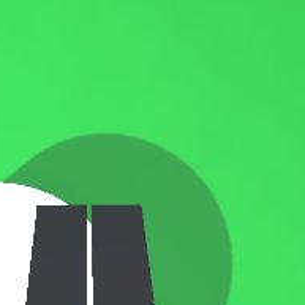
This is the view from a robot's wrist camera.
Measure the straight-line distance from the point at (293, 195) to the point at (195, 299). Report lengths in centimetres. Approx. 10.5cm.
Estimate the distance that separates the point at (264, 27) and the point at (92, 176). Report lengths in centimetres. Approx. 18.6cm.
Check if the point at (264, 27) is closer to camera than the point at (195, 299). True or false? False.
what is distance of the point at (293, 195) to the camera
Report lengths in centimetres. Approx. 44.4cm.
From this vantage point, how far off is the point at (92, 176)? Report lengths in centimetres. Approx. 42.4cm.
